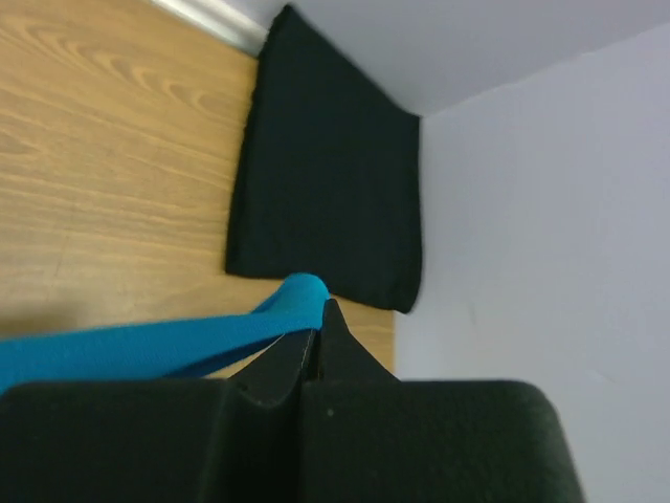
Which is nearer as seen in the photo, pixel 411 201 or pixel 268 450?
pixel 268 450

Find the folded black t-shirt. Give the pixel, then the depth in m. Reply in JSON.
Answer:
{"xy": [330, 189], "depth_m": 0.395}

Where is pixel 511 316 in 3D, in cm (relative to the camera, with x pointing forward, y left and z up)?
(43.7, -18.5, -6.6)

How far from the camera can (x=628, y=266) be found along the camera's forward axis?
1.217 feet

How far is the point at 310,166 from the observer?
38.0 centimetres

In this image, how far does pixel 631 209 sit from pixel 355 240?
10.09 inches

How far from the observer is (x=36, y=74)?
0.258m

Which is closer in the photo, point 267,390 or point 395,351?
point 267,390

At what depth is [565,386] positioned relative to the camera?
1.290 ft

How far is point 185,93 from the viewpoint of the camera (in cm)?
33.0

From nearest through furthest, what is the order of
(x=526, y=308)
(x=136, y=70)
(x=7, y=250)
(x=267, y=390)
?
(x=267, y=390), (x=7, y=250), (x=136, y=70), (x=526, y=308)

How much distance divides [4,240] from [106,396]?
268 mm

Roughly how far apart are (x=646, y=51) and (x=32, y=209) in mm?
519

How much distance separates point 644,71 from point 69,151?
485 millimetres

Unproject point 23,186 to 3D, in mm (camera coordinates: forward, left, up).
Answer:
(247, 189, 41)

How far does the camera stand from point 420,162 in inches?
21.44

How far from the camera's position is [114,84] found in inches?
11.49

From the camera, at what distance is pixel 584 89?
0.416m
